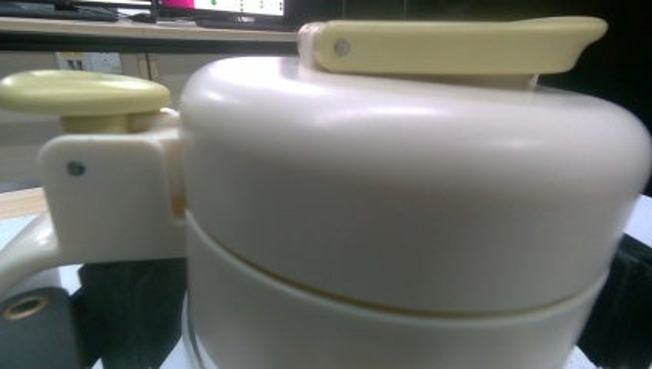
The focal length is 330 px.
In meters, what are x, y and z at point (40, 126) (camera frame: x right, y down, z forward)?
(-0.924, -0.188, 1.072)

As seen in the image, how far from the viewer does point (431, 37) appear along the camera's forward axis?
52 millimetres

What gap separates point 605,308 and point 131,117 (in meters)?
0.097

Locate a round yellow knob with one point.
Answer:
[83,93]

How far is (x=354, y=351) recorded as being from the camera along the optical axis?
2.02 inches

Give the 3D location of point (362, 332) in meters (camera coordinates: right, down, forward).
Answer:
(0.005, 0.022, 0.050)

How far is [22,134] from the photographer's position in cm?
105.3

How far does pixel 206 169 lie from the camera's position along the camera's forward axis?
0.051 m

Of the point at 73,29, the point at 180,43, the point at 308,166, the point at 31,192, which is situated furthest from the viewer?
the point at 180,43

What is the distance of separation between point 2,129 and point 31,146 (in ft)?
0.269

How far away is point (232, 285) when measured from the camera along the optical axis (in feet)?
0.185

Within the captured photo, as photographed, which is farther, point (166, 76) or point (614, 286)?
point (166, 76)

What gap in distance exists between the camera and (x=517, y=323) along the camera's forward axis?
0.166ft

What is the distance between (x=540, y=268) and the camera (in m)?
0.047

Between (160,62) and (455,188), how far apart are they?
4.675ft

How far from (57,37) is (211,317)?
1.304 metres

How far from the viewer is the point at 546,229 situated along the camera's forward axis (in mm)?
44

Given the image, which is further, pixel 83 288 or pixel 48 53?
pixel 48 53
